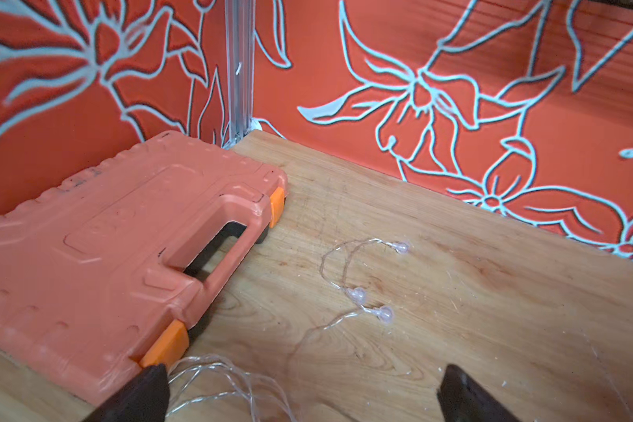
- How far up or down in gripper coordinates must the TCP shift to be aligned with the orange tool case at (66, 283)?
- 0.034 m down
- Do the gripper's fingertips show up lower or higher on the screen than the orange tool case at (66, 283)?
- Lower
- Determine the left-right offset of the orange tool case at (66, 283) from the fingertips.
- 0.177 m to the left
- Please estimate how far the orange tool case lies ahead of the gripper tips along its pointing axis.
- Roughly 0.095 m
